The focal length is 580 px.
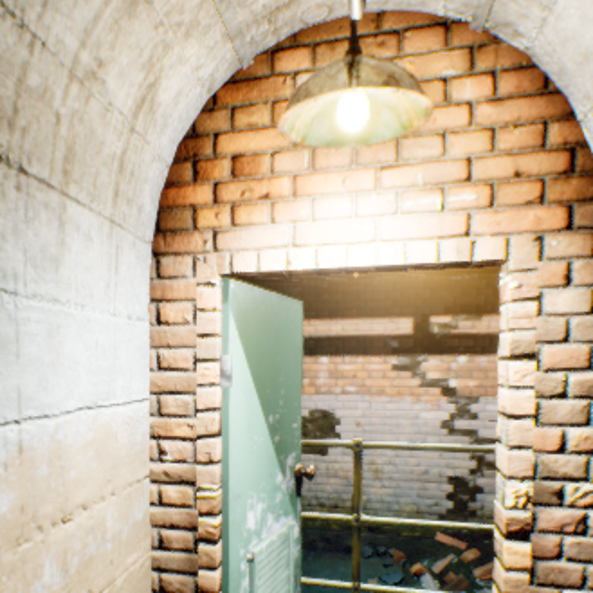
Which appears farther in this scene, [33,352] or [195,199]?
[195,199]

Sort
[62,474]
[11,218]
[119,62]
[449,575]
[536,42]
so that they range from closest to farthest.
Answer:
1. [11,218]
2. [62,474]
3. [119,62]
4. [536,42]
5. [449,575]

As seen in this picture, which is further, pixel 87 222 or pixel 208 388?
pixel 208 388

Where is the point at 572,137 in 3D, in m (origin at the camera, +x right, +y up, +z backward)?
(0.92, 0.52, -2.34)

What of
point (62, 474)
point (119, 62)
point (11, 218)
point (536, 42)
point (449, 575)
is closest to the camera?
point (11, 218)

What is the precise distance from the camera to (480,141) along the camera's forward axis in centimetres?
237

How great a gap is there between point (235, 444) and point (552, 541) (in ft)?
4.09

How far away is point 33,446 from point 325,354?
223 inches

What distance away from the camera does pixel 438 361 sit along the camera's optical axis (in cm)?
691

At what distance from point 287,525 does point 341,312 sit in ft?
13.5

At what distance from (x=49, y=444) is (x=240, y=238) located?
1188 mm

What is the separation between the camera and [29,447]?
4.81ft

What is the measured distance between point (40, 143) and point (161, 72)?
67 centimetres

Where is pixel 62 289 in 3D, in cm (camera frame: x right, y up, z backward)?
(-73, 2, -171)

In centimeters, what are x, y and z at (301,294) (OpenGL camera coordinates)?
(2, -2, -699)

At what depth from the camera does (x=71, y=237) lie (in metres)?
1.78

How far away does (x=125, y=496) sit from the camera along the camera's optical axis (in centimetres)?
209

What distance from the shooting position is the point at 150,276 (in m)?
2.46

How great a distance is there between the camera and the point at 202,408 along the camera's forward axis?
2.34m

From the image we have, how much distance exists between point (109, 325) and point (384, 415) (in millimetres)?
5357

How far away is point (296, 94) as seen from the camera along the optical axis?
198 cm

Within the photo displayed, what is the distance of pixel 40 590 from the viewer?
57.4 inches

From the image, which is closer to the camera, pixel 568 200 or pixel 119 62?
pixel 119 62
